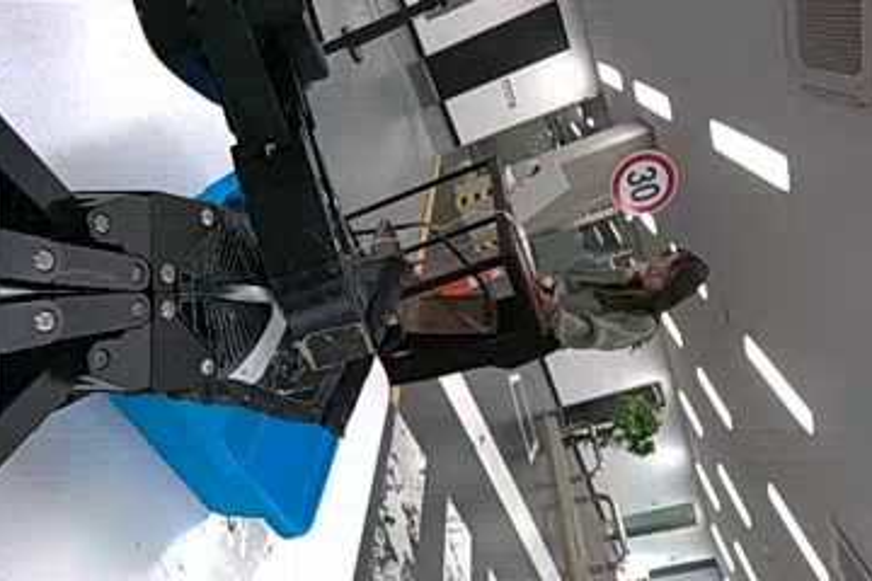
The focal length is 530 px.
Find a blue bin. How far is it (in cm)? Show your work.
Pixel: (272, 475)
Edge pixels: (142, 431), (322, 488)
Span in the image = √((322 − 142)² + (488 − 431)²) = 189 px
Physical span ≈ 14.4 cm
Distance = focal length × physical span ÷ span in the image = 530 × 14.4 ÷ 189 = 40.4 cm
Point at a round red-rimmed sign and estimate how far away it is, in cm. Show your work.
Pixel: (645, 182)
Edge pixels: (614, 182), (677, 182)
Span in the image = 677 − 614 = 63 px
Physical span ≈ 41.2 cm
Distance = focal length × physical span ÷ span in the image = 530 × 41.2 ÷ 63 = 346.6 cm
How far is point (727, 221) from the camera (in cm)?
444.3
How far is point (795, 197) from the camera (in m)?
3.41
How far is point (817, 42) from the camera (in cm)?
268.3
